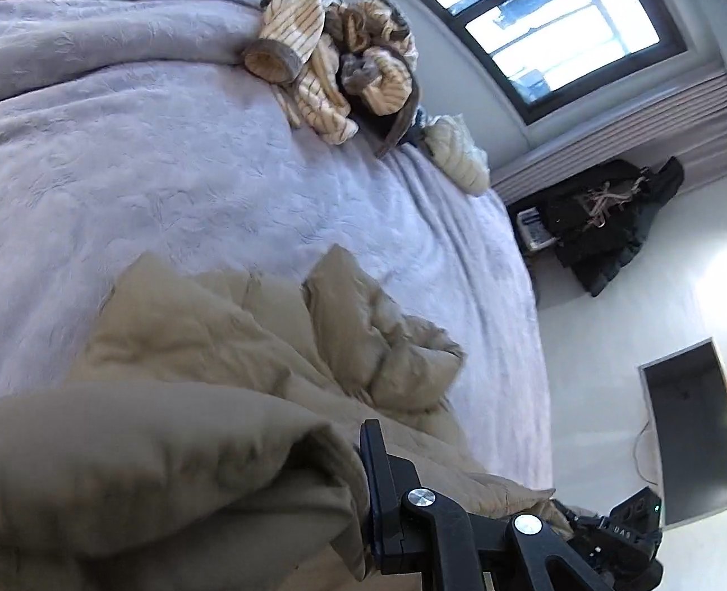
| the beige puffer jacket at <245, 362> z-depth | 26.4 centimeters |
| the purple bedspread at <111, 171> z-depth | 28.6 centimeters |
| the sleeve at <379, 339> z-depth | 38.6 centimeters |
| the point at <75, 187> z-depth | 24.9 centimeters |
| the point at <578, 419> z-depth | 137.5 centimeters |
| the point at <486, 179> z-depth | 108.0 centimeters |
